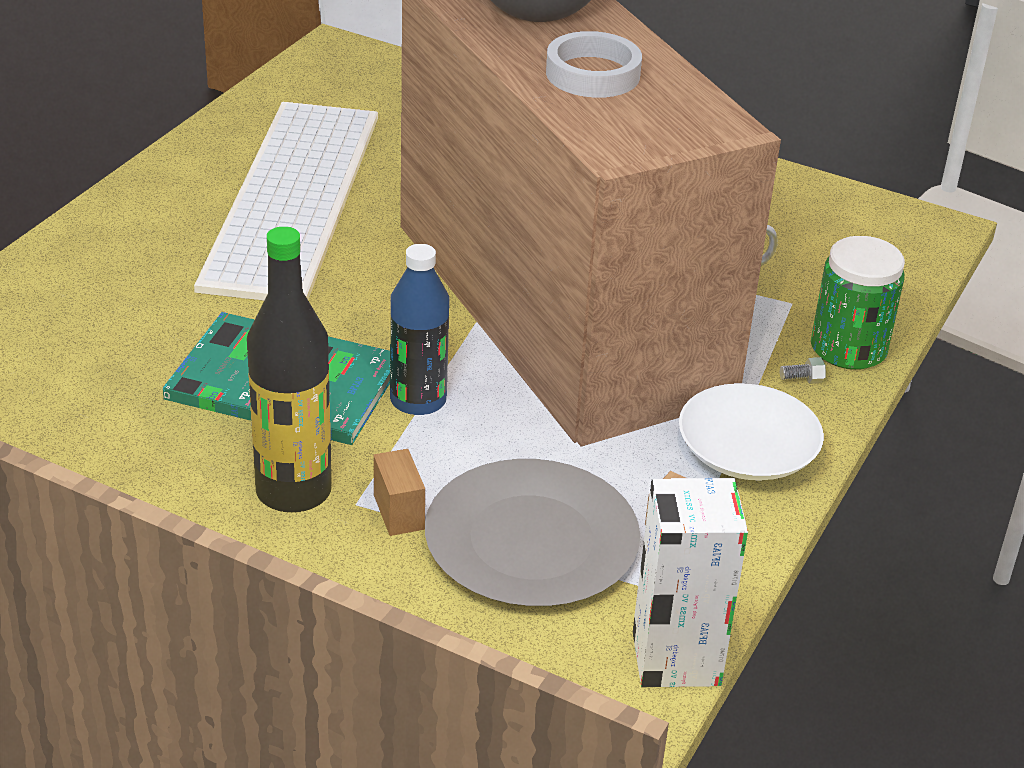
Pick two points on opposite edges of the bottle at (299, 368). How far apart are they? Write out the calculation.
Physical size ≈ 7.4 cm
Endpoints: (248, 371), (328, 367)
Size in the image = √((328 - 248)² + (371 - 367)²) = 80 px
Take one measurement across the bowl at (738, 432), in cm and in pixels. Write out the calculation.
Physical size ≈ 14.6 cm
Endpoints: (681, 432), (822, 432)
Size in the image = 822 - 681 = 141 px
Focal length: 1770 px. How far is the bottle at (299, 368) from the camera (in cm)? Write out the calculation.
Depth = focal length · physical size / size in the image = 1770 · 7.4 / 80 = 163.7 cm
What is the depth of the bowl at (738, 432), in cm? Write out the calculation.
Depth = focal length · physical size / size in the image = 1770 · 14.6 / 141 = 183.3 cm
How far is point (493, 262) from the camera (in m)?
1.922
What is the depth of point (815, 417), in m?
1.848
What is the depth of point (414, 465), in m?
1.726
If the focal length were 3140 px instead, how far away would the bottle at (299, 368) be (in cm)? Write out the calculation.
Depth = focal length · physical size / size in the image = 3140 · 7.4 / 80 = 290.4 cm
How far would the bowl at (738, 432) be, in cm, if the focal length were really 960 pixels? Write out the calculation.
Depth = focal length · physical size / size in the image = 960 · 14.6 / 141 = 99.4 cm
